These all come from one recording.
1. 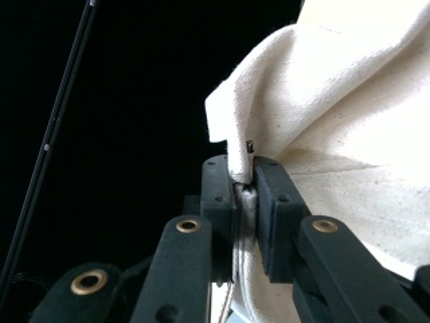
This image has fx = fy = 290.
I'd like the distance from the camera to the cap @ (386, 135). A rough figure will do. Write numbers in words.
six inches

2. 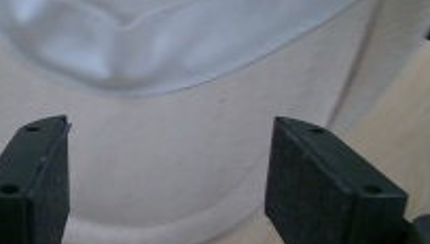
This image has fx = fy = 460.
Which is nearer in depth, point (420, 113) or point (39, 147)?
point (39, 147)

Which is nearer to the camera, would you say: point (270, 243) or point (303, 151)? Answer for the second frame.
point (303, 151)

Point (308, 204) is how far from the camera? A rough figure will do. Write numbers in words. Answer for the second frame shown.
four inches

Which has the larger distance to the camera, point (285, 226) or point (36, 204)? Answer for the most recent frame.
point (285, 226)

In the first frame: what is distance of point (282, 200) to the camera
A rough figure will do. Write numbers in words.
three inches

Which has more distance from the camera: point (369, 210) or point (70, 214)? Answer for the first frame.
point (70, 214)

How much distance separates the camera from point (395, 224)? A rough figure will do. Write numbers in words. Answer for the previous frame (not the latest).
six inches

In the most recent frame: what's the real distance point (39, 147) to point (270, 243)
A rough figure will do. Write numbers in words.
eight inches

